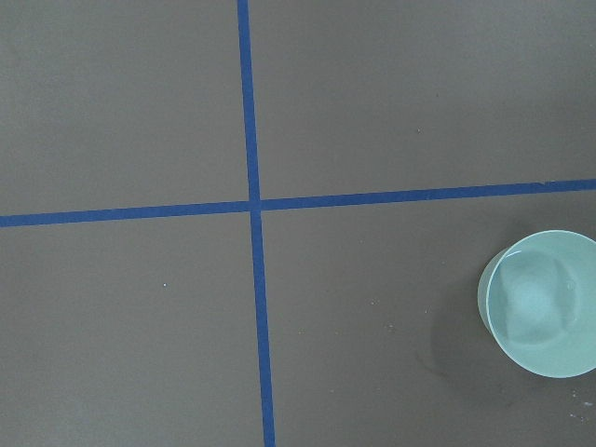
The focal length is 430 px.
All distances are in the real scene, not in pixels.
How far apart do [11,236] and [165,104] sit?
18.9 cm

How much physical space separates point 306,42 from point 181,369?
1.082 ft

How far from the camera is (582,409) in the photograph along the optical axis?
1.327 ft

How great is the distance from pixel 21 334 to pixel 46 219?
0.110m

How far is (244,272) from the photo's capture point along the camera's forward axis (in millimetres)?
405

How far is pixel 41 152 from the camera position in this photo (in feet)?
1.333

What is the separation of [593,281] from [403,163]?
20.5 cm

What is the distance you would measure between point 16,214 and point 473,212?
430 mm

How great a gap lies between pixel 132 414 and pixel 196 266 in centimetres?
14.9

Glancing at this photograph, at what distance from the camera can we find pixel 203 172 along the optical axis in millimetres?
407

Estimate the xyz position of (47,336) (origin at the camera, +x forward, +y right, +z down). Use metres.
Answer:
(0.401, -0.234, 0.104)

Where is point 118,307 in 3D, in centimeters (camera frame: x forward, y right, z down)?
(40.3, -16.7, 7.7)

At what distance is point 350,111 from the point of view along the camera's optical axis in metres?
0.410

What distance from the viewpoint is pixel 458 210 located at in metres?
0.408

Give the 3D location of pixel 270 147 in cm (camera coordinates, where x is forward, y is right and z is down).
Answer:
(40.9, -2.6, -7.4)

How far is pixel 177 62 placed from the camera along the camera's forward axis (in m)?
0.410

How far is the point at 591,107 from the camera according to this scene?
41.2cm

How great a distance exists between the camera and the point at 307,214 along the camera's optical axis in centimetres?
40.7
